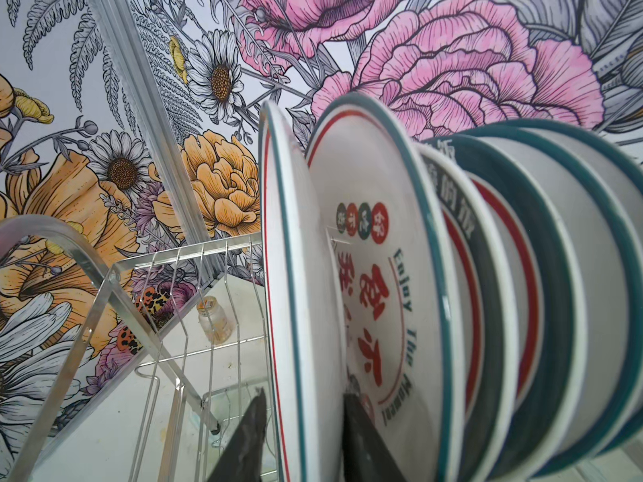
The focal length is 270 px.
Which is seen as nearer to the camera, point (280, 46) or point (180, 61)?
point (280, 46)

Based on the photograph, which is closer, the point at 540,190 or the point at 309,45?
the point at 540,190

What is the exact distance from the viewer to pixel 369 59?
33.6 centimetres

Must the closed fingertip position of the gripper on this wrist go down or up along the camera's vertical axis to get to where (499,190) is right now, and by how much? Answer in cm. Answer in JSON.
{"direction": "up", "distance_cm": 7.2}

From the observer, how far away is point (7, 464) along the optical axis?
0.38 metres

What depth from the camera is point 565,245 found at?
0.09m

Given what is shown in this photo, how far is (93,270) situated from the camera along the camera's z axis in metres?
0.21

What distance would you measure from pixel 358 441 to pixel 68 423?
623 mm

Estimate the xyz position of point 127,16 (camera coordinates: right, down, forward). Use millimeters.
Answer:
(-308, -329, 419)

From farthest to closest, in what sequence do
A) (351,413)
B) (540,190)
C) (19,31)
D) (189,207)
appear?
(189,207)
(19,31)
(540,190)
(351,413)

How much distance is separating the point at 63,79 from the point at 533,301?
583mm

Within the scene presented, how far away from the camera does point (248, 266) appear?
64.2 cm

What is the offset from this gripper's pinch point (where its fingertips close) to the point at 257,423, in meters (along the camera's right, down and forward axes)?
(-0.013, -0.005, -0.018)

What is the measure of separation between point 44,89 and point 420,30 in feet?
1.63

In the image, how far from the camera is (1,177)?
33.6cm

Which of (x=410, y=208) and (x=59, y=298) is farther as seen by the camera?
(x=59, y=298)

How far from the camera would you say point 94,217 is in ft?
1.45

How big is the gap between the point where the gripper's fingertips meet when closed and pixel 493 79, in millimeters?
349

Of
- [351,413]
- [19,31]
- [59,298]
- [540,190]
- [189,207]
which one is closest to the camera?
[351,413]

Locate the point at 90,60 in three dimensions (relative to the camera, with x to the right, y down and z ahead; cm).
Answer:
(-35.9, -25.9, 40.4)

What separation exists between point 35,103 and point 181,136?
0.665 feet

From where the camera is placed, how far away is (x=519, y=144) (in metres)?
0.12

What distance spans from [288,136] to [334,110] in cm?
5.9

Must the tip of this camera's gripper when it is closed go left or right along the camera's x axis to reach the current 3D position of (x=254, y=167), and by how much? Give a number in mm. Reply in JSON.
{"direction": "left", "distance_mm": 119}

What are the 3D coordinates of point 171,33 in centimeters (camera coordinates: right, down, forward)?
(-23.4, -30.0, 41.6)

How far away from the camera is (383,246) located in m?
0.10

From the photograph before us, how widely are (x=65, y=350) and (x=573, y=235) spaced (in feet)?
2.17
